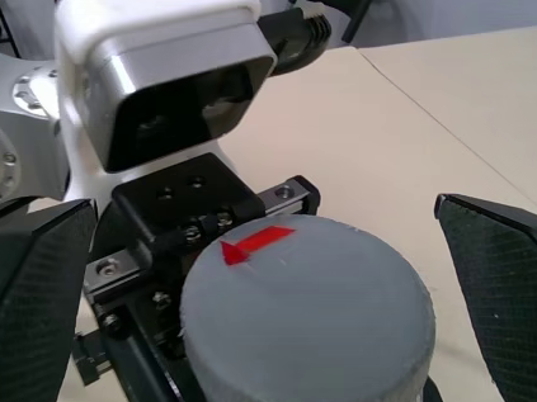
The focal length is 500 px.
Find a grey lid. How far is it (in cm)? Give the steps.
Position in the image: (309, 336)
Edge pixels: (184, 327), (433, 327)
Apparent size = 433 - 184 = 249 px
Actual size ≈ 4.2 cm
Distance from the camera = focal length × actual size / apparent size = 500 × 4.2 / 249 = 8.4 cm
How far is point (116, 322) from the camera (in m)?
0.134
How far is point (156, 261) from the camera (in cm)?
12.9
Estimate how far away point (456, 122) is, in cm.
48.7
